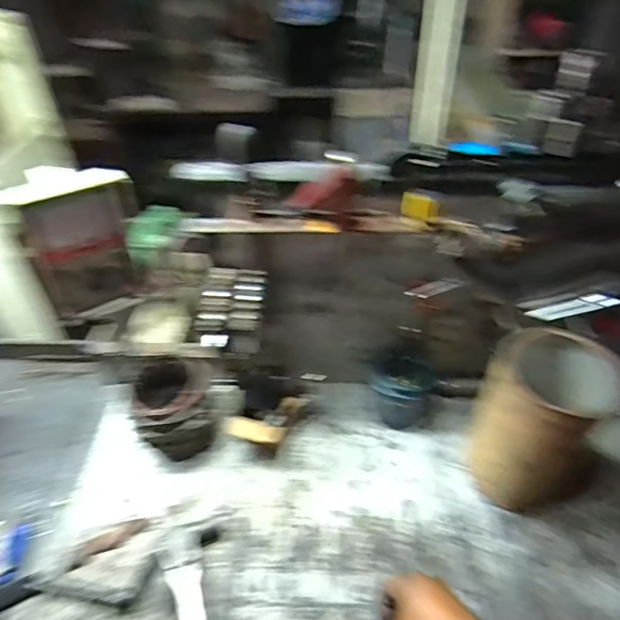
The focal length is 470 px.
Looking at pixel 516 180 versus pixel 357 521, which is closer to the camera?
pixel 516 180

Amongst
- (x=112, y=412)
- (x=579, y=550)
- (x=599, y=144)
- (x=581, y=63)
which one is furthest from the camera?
(x=112, y=412)

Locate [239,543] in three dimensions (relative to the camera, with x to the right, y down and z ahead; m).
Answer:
(-0.095, 0.312, 0.626)

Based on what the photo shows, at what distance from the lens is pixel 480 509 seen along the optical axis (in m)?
0.647

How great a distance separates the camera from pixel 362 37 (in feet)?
8.400

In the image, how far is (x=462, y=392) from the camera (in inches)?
29.75

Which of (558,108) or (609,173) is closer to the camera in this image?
(558,108)

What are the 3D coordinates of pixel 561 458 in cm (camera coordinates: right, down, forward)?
(28.8, 17.0, 53.7)

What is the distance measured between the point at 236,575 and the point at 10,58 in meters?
1.010

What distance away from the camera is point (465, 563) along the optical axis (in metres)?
0.601

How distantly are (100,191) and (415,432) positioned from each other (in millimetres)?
558

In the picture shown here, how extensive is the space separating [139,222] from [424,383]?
0.651m

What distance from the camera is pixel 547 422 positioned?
1.656 ft

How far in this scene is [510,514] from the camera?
2.098 feet

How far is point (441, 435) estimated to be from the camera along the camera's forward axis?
0.741m

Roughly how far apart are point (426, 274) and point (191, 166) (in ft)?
1.085

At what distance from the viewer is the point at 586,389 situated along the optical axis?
57.1 centimetres

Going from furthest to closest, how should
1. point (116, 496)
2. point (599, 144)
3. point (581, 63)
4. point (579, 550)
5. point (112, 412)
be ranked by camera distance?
point (112, 412), point (116, 496), point (579, 550), point (599, 144), point (581, 63)

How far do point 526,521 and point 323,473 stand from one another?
0.286 m

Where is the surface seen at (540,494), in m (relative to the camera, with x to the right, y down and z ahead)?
(0.293, 0.234, 0.595)

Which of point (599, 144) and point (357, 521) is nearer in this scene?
point (599, 144)

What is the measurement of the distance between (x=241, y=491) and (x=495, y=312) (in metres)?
0.441

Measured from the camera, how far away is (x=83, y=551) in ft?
2.059
